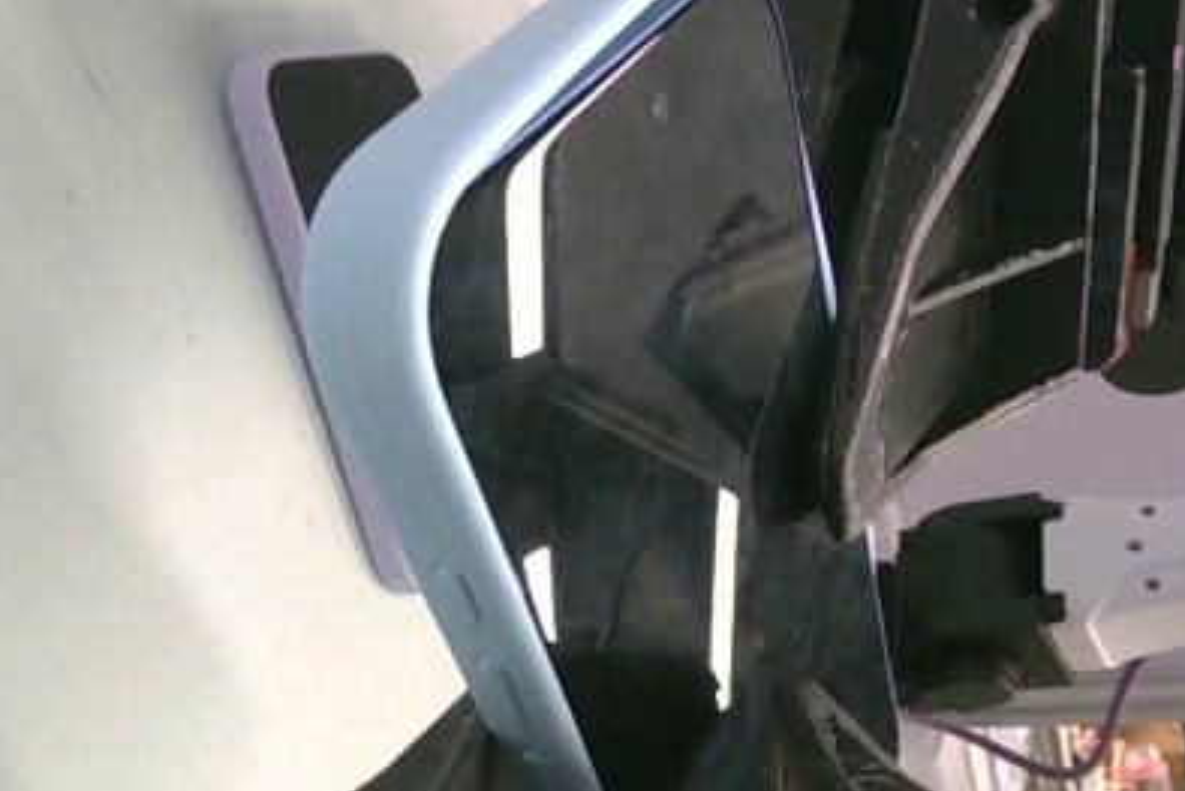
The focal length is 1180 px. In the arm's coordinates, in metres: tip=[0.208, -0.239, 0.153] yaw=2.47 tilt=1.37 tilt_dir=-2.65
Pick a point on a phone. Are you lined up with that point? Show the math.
Phone: pixel (305, 112)
Going straight down, the gripper lands at: (639, 698)
Offset right in the picture ~ 0.065 m, after correcting for the viewing angle (in raw pixels, the point is left of the landing spot)
Offset up in the picture ~ 0.166 m
Picture right, in the arm's axes = (cos(yaw), sin(yaw)) = (cos(2.47), sin(2.47)) = (-0.783, 0.622)
Picture up, in the arm's axes = (-sin(yaw), cos(yaw)) = (-0.622, -0.783)
Move = offset right * picture right + offset up * picture up = 0.065 * (-0.783, 0.622) + 0.166 * (-0.622, -0.783) = (-0.154, -0.090) m
New position = tip + move = (0.208, -0.239) + (-0.154, -0.090) = (0.054, -0.329) m
Length of the move = sqrt((-0.154)**2 + (-0.090)**2) = 0.178 m
Lined up (within 0.02 m)? 0.178 >= 0.02, so no
